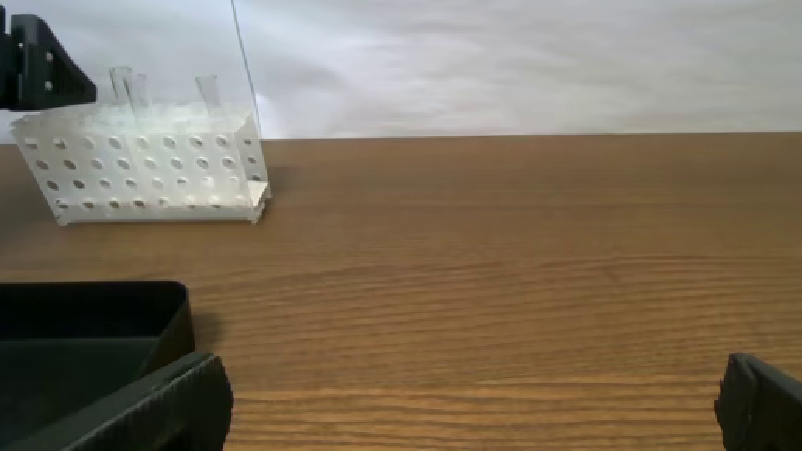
The horizontal offset in the image from the tool tip to the perforated white rack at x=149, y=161 is 0.284 meters left.
For the fingertips to be even with the perforated white rack, the arm must advance 0.331 meters.
